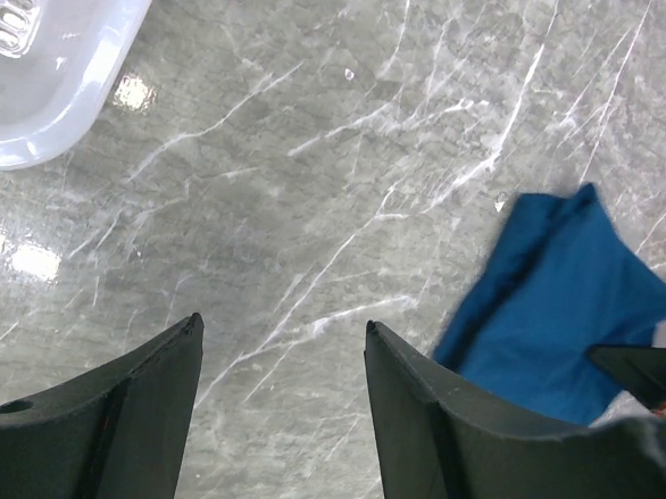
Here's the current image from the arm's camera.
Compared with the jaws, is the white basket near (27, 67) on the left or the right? left
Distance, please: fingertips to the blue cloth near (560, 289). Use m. about 0.376 m
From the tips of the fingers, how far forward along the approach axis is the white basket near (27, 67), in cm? about 14.1 cm
